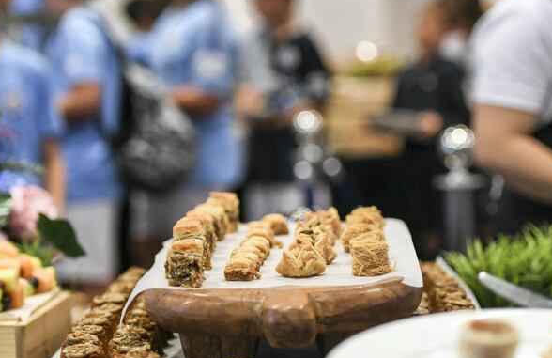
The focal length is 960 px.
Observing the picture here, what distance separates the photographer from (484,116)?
2262 mm

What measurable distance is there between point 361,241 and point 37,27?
5.23 metres

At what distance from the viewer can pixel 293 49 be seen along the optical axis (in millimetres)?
4965

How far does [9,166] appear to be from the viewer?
1.83 metres

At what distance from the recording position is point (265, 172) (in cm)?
506

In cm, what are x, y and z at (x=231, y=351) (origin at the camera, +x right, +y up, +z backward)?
(-6, -22, -121)

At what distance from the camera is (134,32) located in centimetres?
568

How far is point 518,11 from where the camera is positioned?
223cm

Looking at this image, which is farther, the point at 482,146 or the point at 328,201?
the point at 328,201

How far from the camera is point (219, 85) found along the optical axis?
14.3 feet

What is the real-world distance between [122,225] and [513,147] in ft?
8.77

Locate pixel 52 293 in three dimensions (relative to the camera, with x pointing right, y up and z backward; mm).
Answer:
(-368, -188, -1577)

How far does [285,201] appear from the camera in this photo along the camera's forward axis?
17.0 ft

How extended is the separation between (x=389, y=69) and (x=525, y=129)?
3944 mm

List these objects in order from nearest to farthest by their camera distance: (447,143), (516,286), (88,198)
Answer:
(516,286)
(88,198)
(447,143)

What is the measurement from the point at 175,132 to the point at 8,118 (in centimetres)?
139

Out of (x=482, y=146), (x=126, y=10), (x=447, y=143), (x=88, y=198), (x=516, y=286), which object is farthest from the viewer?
(x=126, y=10)

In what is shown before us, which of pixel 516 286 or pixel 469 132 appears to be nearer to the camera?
pixel 516 286

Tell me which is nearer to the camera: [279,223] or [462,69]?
[279,223]

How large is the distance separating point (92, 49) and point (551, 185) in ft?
7.15

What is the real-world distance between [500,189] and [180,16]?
7.64 feet

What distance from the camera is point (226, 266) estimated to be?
1.22 meters

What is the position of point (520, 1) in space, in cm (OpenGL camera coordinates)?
(58, 42, -225)
